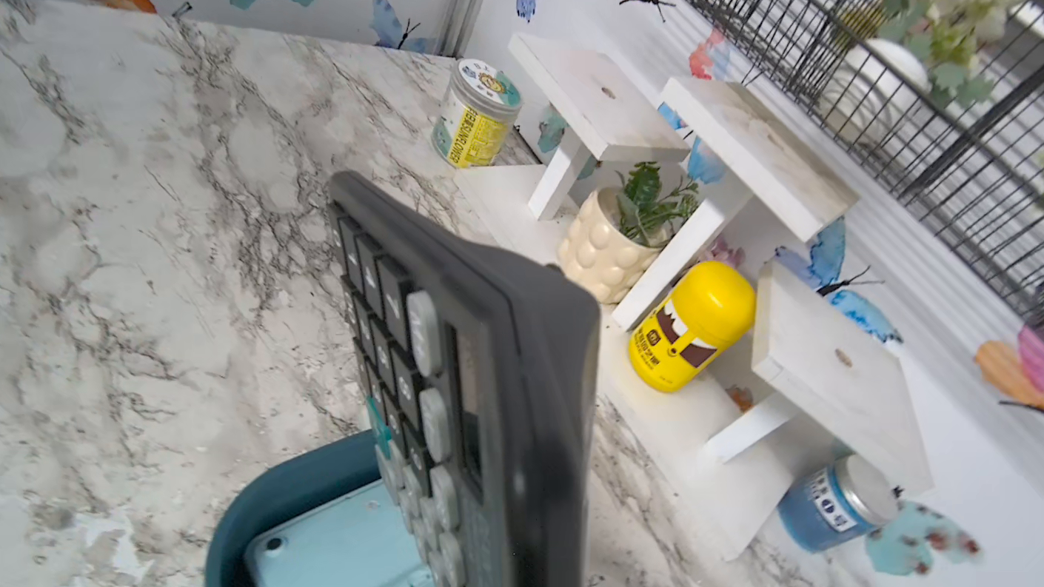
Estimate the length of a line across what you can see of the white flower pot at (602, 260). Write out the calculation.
Real span ~ 8.6 cm
Edge pixels: (575, 219), (642, 273)
Span in the image = sqrt((642 - 575)**2 + (273 - 219)**2) = 86 px
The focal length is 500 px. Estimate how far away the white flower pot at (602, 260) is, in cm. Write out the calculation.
Depth = focal length * real span / span in the image = 500 * 8.6 / 86 = 50.0 cm
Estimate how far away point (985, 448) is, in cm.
44.3
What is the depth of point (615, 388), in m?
0.484
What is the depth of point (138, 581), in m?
0.254
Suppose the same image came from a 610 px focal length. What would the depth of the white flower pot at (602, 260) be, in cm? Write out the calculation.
Depth = focal length * real span / span in the image = 610 * 8.6 / 86 = 61.0 cm
